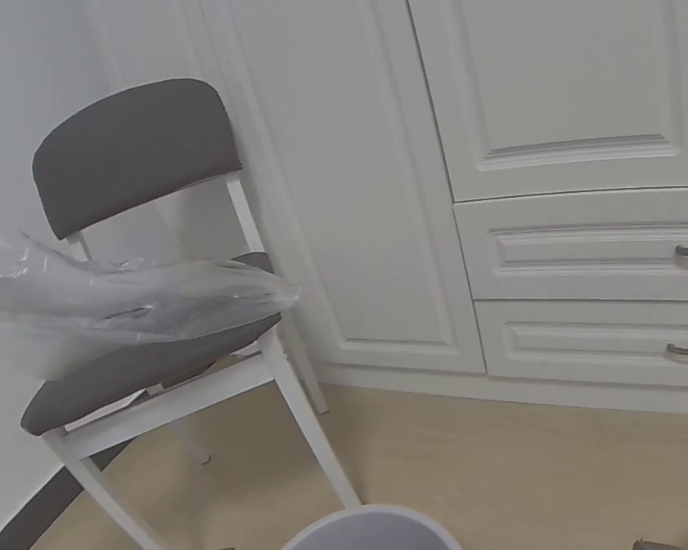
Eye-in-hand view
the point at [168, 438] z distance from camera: 1.135 metres
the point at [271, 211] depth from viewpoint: 0.907 metres
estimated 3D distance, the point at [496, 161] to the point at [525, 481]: 0.538 metres
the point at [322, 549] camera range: 0.429 metres
